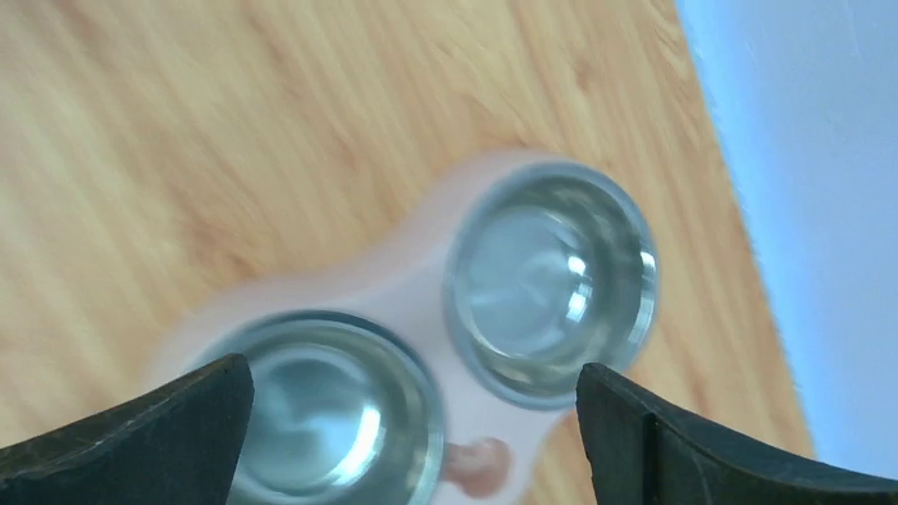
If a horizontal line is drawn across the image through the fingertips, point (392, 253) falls above it.
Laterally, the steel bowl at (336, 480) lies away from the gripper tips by 4.8 cm left.
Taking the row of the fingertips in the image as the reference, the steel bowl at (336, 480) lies below it.
